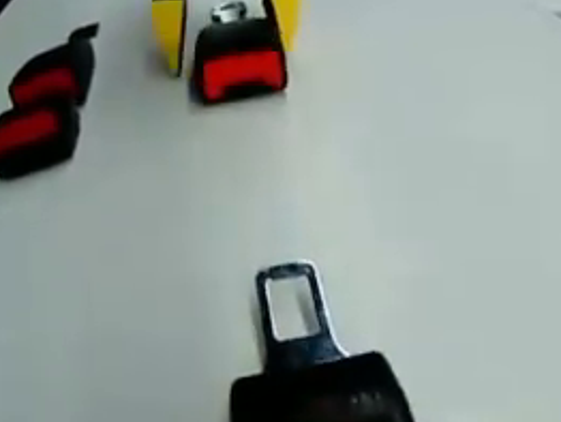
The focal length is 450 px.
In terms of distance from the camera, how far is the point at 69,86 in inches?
9.62

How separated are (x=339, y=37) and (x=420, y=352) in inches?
9.27

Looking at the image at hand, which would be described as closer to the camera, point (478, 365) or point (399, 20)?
point (478, 365)

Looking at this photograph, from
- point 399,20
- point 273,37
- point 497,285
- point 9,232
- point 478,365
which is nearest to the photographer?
point 478,365

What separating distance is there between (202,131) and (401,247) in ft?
0.400

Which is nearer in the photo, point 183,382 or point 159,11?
point 183,382

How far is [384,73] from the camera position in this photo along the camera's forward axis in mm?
266

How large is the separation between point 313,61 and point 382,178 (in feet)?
0.383

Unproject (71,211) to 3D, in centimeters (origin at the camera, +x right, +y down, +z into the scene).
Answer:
(-10.1, -0.2, 20.3)

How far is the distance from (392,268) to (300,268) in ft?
0.117

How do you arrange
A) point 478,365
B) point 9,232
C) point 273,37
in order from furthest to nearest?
1. point 273,37
2. point 9,232
3. point 478,365

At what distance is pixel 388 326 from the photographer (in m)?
0.151

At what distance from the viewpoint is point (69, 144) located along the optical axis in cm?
22.2

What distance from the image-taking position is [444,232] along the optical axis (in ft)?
0.585

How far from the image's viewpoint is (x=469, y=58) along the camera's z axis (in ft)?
0.920

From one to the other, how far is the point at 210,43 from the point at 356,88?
0.087 metres

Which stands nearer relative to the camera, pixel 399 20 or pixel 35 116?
pixel 35 116

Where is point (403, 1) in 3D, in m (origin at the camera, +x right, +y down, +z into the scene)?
(0.103, -0.186, 0.355)

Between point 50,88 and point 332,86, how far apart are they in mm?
170

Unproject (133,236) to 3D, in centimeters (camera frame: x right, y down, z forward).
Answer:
(-6.4, 1.0, 18.9)

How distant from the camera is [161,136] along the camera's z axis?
23.6 cm

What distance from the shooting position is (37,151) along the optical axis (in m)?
0.212

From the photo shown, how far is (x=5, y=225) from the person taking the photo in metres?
0.201
